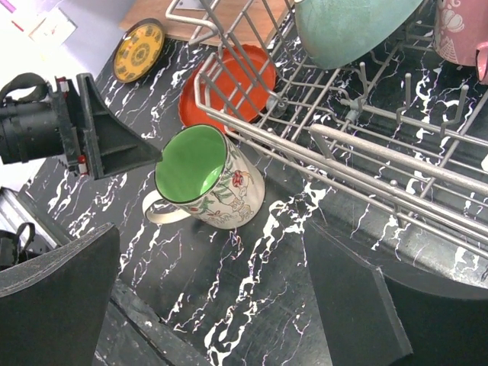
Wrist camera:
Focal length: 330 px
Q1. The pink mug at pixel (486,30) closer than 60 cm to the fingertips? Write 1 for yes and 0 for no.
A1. 1

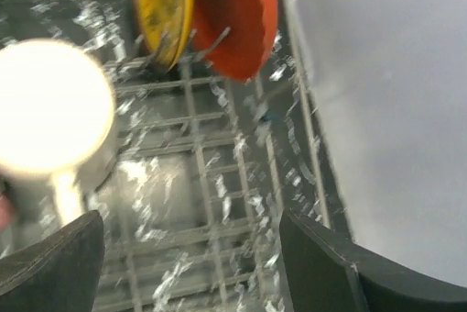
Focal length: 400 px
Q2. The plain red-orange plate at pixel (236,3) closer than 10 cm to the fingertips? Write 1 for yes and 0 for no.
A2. 0

